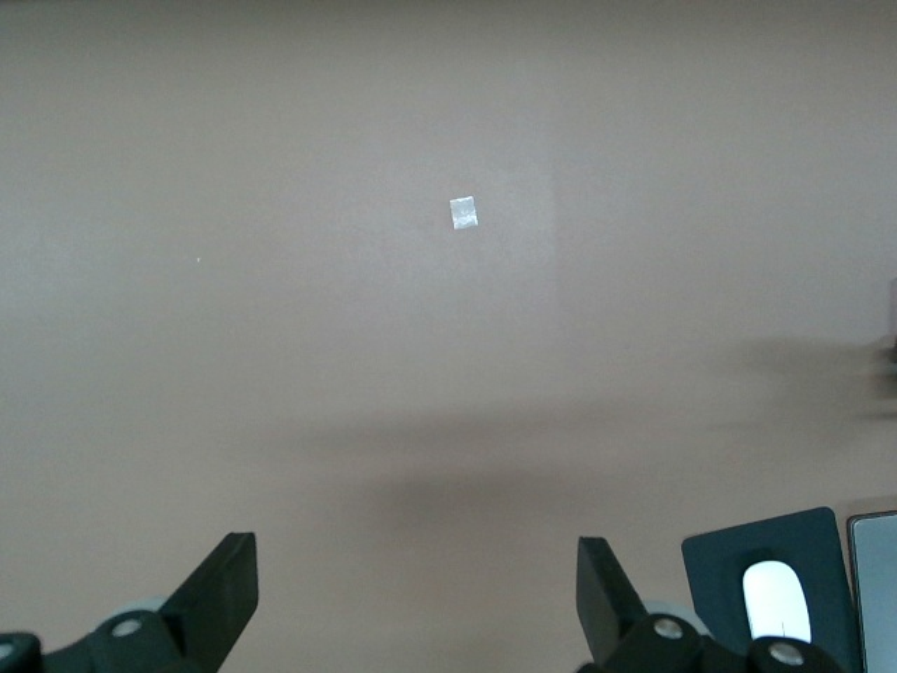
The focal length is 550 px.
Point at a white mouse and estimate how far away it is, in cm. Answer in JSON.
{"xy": [774, 592], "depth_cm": 55.0}
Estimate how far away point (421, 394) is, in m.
0.564
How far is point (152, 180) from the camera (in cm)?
55.6
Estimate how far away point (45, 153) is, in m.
0.557
